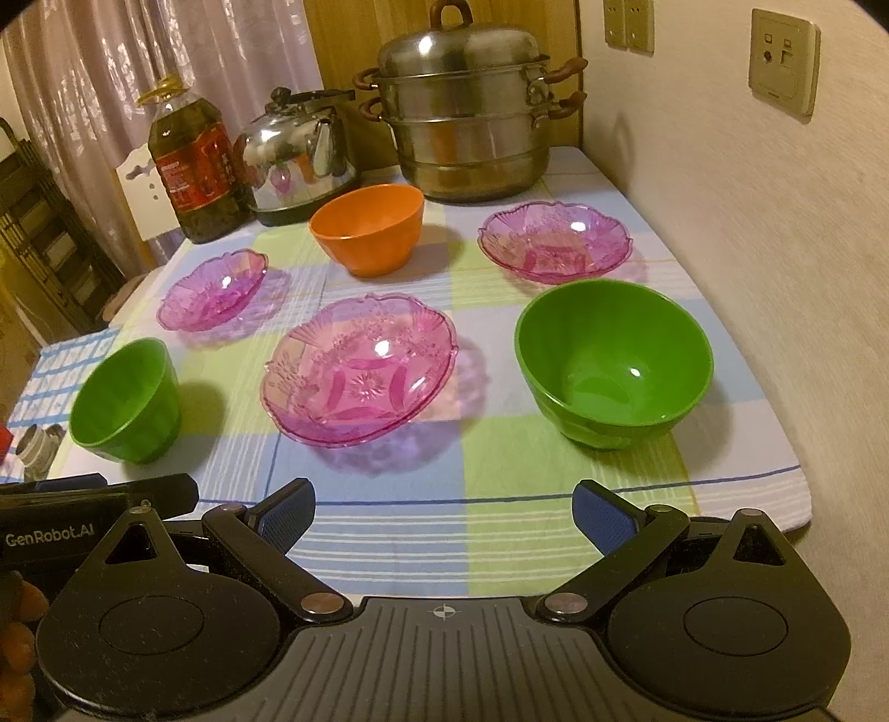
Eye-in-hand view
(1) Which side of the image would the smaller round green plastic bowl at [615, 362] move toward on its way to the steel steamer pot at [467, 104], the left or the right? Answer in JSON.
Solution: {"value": "left"}
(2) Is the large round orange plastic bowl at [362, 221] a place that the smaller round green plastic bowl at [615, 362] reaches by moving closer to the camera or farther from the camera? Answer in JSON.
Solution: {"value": "farther"}
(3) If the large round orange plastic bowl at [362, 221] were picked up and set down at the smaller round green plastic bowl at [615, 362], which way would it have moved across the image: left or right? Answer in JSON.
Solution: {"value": "right"}
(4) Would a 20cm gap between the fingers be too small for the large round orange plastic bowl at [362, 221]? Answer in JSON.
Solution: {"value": false}
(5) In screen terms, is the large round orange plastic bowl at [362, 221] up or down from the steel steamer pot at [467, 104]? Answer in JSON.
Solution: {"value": "down"}
